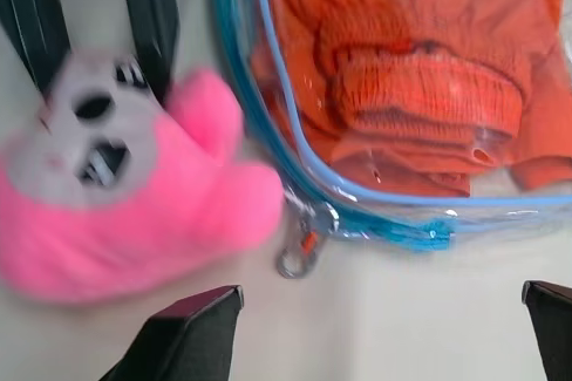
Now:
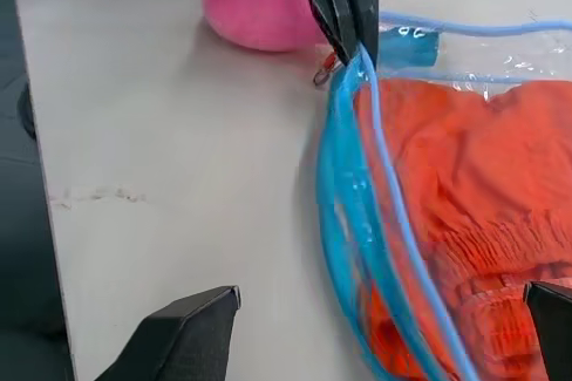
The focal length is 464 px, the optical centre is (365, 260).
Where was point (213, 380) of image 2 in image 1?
on the gripper
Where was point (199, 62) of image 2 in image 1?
out of view
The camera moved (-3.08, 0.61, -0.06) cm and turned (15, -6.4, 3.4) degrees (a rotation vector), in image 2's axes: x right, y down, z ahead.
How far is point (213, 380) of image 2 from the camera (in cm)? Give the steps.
Match in image 1: it moves with the camera, so can't triangulate
Depth ≈ 8.6 cm
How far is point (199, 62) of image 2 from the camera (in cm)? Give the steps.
Match in image 1: out of view, so can't triangulate
Depth ≈ 28.7 cm
